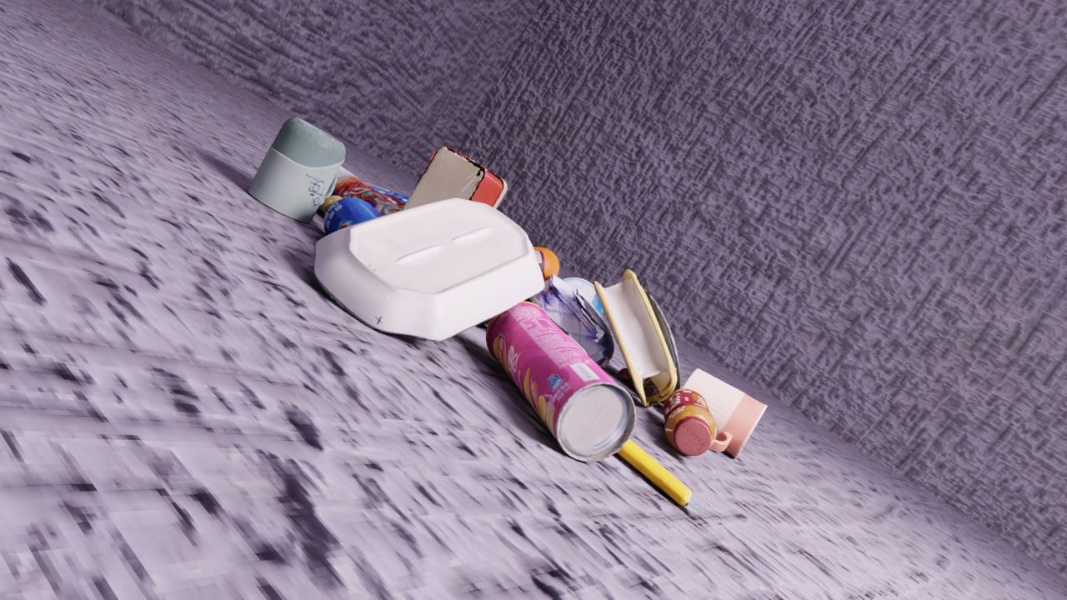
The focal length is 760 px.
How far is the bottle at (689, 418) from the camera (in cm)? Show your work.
Edge pixels: (689, 389), (689, 456)
Real size across the line of sight ~ 7.9 cm
Size in the image = 456 - 389 = 67 px
Depth = focal length * real size / size in the image = 760 * 7.9 / 67 = 89.6 cm
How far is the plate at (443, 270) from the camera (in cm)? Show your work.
Edge pixels: (329, 294), (526, 233)
Real size across the line of sight ~ 20.2 cm
Size in the image = sqrt((526 - 329)**2 + (294 - 233)**2) = 206 px
Depth = focal length * real size / size in the image = 760 * 20.2 / 206 = 74.5 cm
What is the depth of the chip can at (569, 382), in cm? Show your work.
Edge pixels: (511, 307), (618, 450)
Real size across the line of sight ~ 16.3 cm
Size in the image = sqrt((618 - 511)**2 + (450 - 307)**2) = 179 px
Depth = focal length * real size / size in the image = 760 * 16.3 / 179 = 69.2 cm
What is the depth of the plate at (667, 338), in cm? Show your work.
Edge pixels: (650, 293), (677, 390)
Real size across the line of sight ~ 14.4 cm
Size in the image = sqrt((677 - 650)**2 + (390 - 293)**2) = 101 px
Depth = focal length * real size / size in the image = 760 * 14.4 / 101 = 108.4 cm
